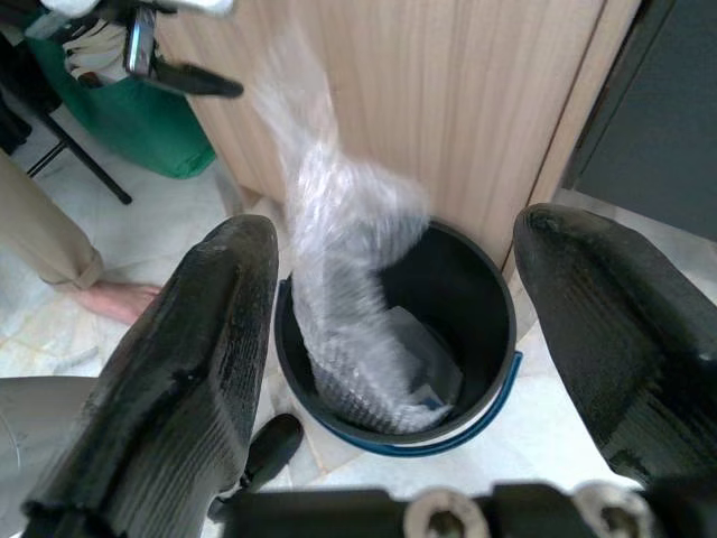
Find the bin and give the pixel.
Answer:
[494,370]

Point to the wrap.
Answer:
(346, 280)

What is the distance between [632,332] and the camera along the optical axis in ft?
0.208

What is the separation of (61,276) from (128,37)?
0.739 m

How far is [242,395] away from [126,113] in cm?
101.9

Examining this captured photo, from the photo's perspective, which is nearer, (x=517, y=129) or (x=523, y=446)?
(x=517, y=129)

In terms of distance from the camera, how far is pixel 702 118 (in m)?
0.481

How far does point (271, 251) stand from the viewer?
0.090 metres

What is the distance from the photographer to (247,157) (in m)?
0.800

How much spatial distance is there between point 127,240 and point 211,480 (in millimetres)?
1123

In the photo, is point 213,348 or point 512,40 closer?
point 213,348

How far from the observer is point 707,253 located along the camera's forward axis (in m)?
0.855

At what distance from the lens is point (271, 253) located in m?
0.090

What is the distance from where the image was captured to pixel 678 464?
0.060 meters

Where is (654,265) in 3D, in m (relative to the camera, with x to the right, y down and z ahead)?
(0.045, 0.000, 0.068)

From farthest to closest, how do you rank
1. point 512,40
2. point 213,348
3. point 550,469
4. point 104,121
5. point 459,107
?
1. point 104,121
2. point 550,469
3. point 459,107
4. point 512,40
5. point 213,348

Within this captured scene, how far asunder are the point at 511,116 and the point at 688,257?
67.1 centimetres

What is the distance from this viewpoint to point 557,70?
352mm

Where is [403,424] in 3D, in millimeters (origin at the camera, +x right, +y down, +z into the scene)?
(52, 180, 508)
